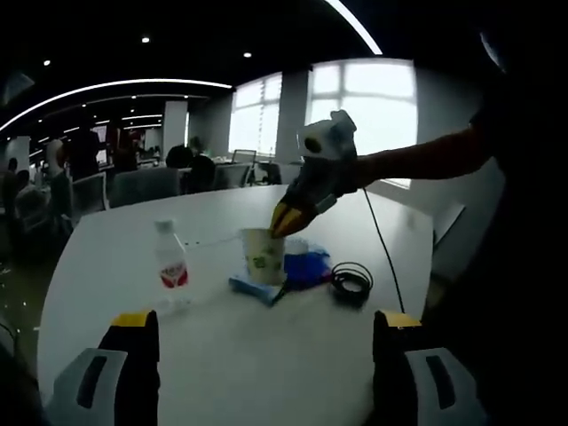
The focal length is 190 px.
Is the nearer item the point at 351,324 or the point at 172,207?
the point at 351,324

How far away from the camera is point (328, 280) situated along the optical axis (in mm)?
411

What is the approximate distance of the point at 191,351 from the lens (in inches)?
8.86

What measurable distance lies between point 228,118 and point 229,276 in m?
4.675

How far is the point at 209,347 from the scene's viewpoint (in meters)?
0.238

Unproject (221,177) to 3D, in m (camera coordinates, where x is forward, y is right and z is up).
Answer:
(1.537, -0.490, 0.398)

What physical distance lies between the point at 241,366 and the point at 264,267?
16.0cm

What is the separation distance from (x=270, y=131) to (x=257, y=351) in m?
3.641

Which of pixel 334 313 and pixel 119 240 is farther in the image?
pixel 119 240

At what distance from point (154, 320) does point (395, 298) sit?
443 millimetres

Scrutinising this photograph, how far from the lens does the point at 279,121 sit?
118.76 inches

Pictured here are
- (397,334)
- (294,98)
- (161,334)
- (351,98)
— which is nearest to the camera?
(397,334)

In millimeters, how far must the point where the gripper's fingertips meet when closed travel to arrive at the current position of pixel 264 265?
135

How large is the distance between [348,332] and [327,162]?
286 millimetres

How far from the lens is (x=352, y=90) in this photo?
1943 millimetres

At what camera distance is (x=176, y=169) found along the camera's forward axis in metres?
1.042

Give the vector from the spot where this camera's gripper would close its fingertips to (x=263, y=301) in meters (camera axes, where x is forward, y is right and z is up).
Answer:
(0.222, -0.027, -0.102)

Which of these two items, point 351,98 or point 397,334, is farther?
point 351,98

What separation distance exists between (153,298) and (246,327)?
0.679 feet

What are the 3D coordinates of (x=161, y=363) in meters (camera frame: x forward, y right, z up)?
(0.187, -0.182, -0.218)

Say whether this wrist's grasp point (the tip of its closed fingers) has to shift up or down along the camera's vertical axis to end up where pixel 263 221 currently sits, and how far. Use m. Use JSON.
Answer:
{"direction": "up", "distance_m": 0.058}

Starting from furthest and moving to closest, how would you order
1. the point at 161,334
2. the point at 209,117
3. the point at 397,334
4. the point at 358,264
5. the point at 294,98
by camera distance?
the point at 209,117, the point at 294,98, the point at 358,264, the point at 161,334, the point at 397,334

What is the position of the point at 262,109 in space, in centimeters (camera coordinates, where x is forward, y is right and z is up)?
(329.9, -32.6, 229.9)

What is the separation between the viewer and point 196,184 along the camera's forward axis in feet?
4.623

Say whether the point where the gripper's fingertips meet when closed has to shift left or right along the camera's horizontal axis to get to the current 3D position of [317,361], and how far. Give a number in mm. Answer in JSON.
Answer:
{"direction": "right", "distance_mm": 62}

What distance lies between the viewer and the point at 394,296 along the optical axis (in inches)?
13.74

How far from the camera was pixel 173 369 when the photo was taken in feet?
0.606
